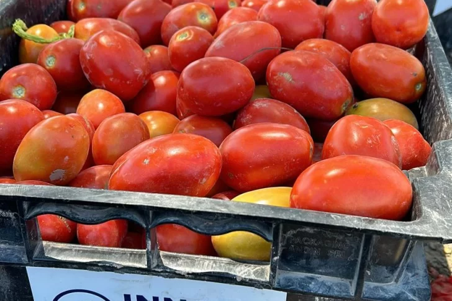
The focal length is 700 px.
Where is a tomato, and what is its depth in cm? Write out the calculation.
Location: (354, 187)
Edges: (294, 185), (411, 191)
Size in the image = √((411 - 294)² + (191 - 185)²) = 117 px
Real size ≈ 7.8 cm
Depth = focal length × real size / size in the image = 700 × 7.8 / 117 = 46.7 cm
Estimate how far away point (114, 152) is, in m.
0.597
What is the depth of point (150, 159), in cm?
50.4
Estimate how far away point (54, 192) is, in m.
0.456
